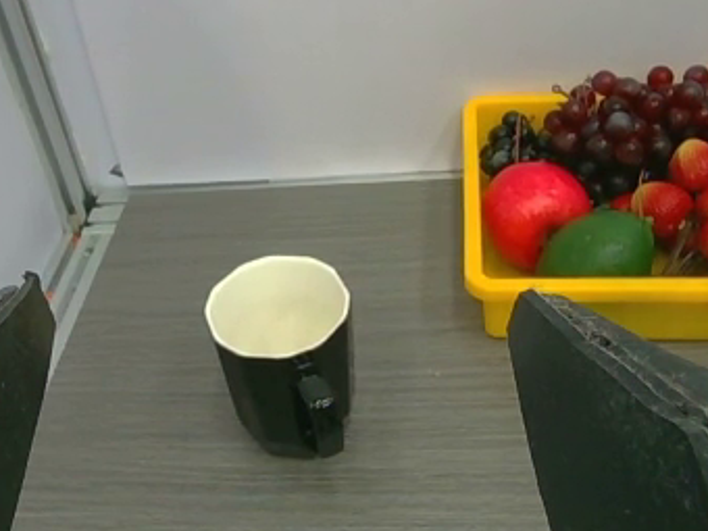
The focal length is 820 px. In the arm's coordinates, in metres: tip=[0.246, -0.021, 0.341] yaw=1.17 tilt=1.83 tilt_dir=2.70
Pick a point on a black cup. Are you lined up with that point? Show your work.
Black cup: pixel (282, 313)
Going straight down, the gripper lands: below the image
Gap right in the image ~ -0.036 m
Gap up in the image ~ 0.268 m
Image right, in the arm's axes = (cos(yaw), sin(yaw)) = (cos(1.17), sin(1.17)) = (0.390, 0.921)
Image up, in the arm's axes = (-sin(yaw), cos(yaw)) = (-0.921, 0.390)
Move = gap right * image right + gap up * image up = -0.036 * (0.390, 0.921) + 0.268 * (-0.921, 0.390) = (-0.261, 0.071) m
Goal = tip + move = (0.246, -0.021) + (-0.261, 0.071) = (-0.015, 0.050) m
Length of the move = sqrt((-0.261)**2 + 0.071**2) = 0.270 m
Lined up (within 0.02 m)? 0.270 >= 0.02, so no
